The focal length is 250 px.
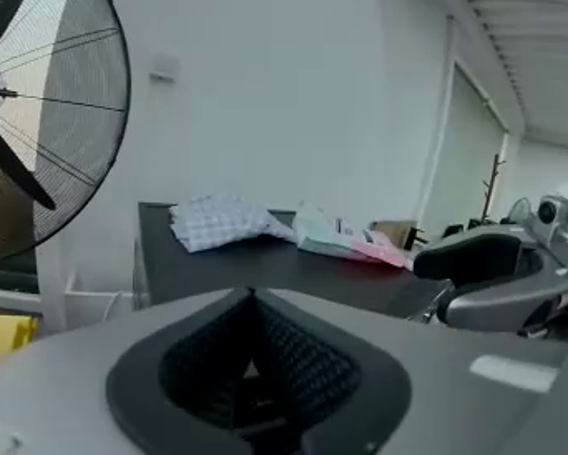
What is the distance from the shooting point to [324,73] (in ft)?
3.197

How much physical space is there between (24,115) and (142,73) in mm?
398

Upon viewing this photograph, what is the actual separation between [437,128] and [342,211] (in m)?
1.117

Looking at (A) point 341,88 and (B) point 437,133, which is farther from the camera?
(B) point 437,133

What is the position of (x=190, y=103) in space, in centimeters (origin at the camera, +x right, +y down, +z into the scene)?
(-31.5, -41.4, 74.1)

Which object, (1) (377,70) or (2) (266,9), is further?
(1) (377,70)

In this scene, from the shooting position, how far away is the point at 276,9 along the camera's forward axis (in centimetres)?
74.0

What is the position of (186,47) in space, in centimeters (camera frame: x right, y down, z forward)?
(-31.4, -59.0, 65.0)

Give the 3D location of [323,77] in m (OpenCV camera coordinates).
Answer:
(0.190, -0.647, 0.976)

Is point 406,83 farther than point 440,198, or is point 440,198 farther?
point 440,198

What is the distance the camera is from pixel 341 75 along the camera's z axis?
102.4 centimetres

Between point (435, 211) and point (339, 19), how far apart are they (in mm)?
2320

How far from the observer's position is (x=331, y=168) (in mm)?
1206

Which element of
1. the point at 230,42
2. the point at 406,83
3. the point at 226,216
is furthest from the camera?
the point at 406,83

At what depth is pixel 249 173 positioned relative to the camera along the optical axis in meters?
0.975

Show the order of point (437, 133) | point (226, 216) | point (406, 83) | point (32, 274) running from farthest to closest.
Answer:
point (437, 133) > point (406, 83) > point (32, 274) > point (226, 216)

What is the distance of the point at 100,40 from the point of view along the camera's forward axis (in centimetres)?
36.3

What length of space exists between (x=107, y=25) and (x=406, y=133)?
1631mm

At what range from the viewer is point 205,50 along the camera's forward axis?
68.5 centimetres

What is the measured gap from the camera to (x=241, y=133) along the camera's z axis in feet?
2.913

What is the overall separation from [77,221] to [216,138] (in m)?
0.574

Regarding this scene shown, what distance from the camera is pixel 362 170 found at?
4.405ft

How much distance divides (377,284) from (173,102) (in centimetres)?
78.4
